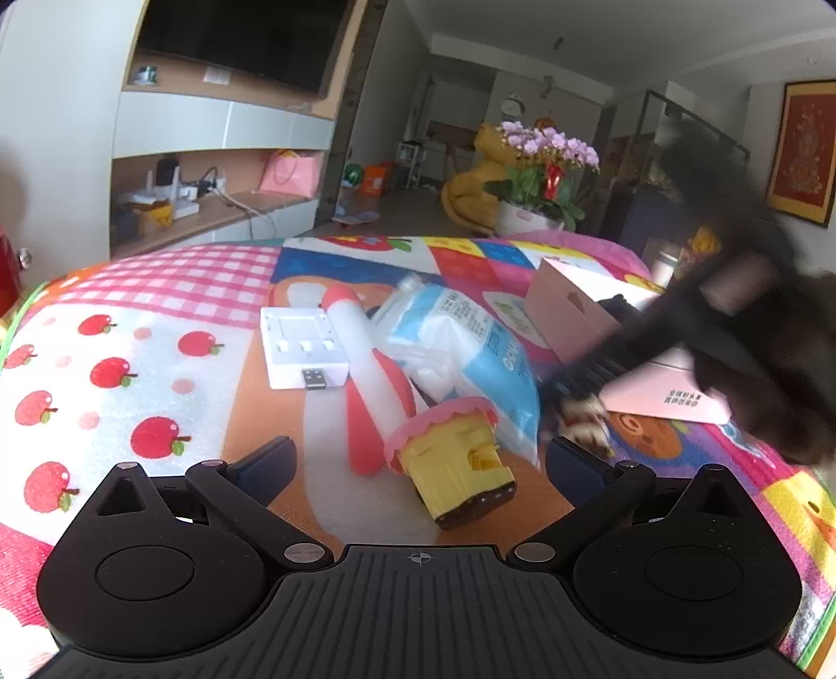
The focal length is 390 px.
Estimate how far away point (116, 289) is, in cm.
25.0
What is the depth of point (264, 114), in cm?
138.1
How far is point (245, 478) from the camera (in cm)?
9.6
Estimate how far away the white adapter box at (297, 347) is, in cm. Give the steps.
True size ≈ 4.9 cm
Edge pixels: (263, 348), (341, 347)
Apparent size = √((341 - 263)² + (348 - 347)²) = 78 px
Depth = focal length · true size / apparent size = 390 · 4.9 / 78 = 24.5 cm
